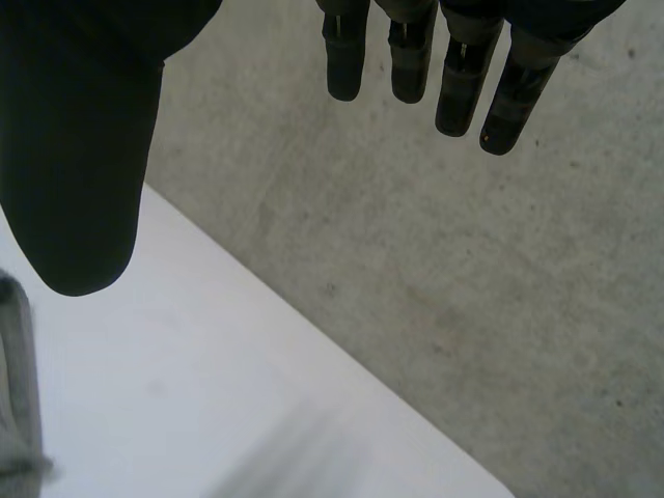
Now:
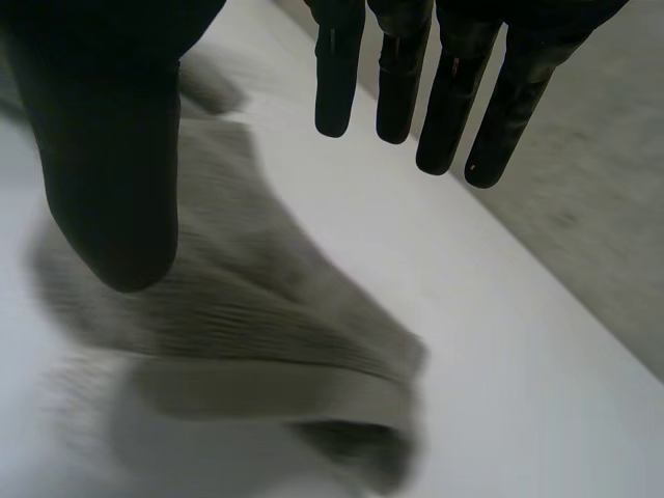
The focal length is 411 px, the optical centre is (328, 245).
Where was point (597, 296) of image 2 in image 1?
[368, 353]
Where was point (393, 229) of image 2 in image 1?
[164, 329]
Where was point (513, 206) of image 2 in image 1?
[294, 286]
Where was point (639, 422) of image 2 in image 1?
[400, 460]
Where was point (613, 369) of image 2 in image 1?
[382, 417]
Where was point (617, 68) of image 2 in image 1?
[343, 170]
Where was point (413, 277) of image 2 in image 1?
[179, 372]
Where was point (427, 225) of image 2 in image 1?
[205, 318]
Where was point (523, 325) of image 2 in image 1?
[294, 395]
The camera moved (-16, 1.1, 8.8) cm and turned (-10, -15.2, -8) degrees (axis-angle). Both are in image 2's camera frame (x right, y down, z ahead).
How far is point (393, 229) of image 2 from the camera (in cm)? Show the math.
In image 1: (164, 329)
Lens distortion: small
With the camera's turn undone = (164, 329) rotated by (10, 15.2, 8) degrees = (278, 239)
Shift in x = 278 − 393 = -115 px
Pixels from centre = 278 − 328 = -50 px
Depth = (focal length × move right − pixels from centre × move ahead) / shift = (411 × (-16) − (-50) × 8.8) / (-115) = (-6576 − (-440)) / (-115) = -6136 / (-115) = 53.4 cm
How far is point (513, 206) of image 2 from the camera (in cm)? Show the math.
In image 1: (294, 286)
Lens distortion: small
With the camera's turn undone = (294, 286) rotated by (10, 15.2, 8) degrees = (403, 216)
Shift in x = 403 − 513 = -110 px
Pixels from centre = 403 − 328 = 75 px
Depth = (focal length × move right − pixels from centre × move ahead) / shift = (411 × (-16) − 75 × 8.8) / (-110) = (-6576 − 660) / (-110) = -7236 / (-110) = 65.8 cm
